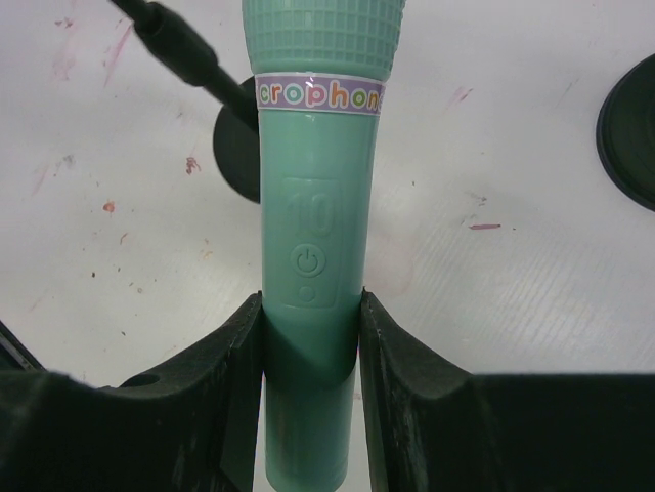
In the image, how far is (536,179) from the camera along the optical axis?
0.875 feet

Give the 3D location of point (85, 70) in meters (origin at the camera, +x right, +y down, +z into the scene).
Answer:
(-0.245, -0.178, 0.397)

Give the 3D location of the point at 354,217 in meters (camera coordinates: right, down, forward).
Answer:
(0.007, -0.009, 0.113)

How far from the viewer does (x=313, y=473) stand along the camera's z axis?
13.7cm

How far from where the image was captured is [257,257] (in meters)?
0.32

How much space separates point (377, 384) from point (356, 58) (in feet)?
0.25

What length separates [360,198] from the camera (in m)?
0.11

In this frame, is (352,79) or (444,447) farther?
(352,79)

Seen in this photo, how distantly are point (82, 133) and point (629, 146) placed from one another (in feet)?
1.48

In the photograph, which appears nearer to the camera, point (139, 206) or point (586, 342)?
point (586, 342)

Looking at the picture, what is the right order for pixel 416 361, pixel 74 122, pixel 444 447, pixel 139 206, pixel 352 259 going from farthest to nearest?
pixel 74 122, pixel 139 206, pixel 352 259, pixel 416 361, pixel 444 447

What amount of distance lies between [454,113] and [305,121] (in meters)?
0.22

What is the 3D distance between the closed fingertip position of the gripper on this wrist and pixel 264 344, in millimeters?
28

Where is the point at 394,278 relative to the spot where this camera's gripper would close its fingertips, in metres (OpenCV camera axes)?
(0.052, 0.002, 0.137)

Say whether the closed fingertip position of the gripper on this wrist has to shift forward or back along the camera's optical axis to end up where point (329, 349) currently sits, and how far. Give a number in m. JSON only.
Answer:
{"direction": "back", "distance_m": 0.027}

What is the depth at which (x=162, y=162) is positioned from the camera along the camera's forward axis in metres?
0.36

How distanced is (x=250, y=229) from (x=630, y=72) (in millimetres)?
281

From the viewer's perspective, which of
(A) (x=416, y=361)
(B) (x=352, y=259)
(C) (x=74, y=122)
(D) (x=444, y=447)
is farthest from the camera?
(C) (x=74, y=122)

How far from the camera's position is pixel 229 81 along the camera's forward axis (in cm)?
23.4

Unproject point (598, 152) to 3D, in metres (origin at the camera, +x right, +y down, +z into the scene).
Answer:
(0.173, -0.062, 0.257)

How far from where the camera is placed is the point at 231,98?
24.4 centimetres

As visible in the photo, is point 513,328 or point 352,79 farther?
point 513,328

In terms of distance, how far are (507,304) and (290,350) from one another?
7.52 inches

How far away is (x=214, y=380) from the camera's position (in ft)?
0.25

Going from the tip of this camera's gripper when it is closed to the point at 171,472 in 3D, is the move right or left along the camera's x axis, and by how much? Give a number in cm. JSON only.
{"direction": "left", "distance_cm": 1.8}

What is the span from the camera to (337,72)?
97 millimetres

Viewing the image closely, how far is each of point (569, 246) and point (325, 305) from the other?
0.687 feet
